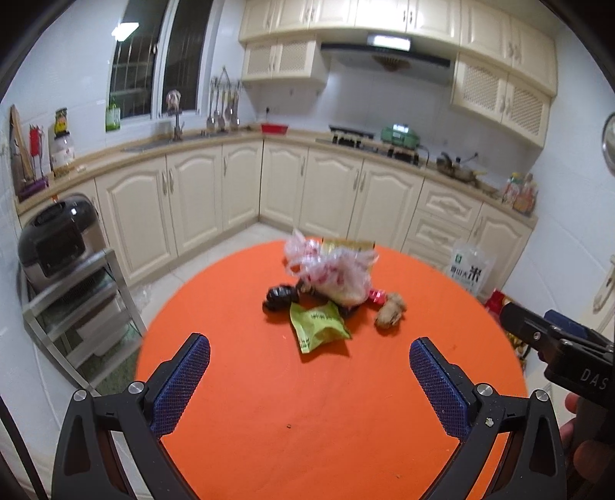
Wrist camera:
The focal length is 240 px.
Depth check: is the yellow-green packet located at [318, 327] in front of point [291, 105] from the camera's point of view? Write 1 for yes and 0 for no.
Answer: 1
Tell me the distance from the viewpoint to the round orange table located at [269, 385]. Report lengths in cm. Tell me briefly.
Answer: The range from the camera to the round orange table located at [269, 385] is 27 cm.
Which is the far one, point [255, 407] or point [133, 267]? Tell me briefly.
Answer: Measured from the camera, the farther of point [255, 407] and point [133, 267] is point [133, 267].
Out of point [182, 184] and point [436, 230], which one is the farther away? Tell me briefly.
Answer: Between point [182, 184] and point [436, 230], the object deeper in the scene is point [436, 230].
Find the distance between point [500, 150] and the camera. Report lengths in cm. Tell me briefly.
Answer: Point [500, 150] has a depth from the camera of 139 cm.
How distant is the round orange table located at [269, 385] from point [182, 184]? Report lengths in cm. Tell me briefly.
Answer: Between point [182, 184] and the round orange table located at [269, 385], the distance is 146 cm.
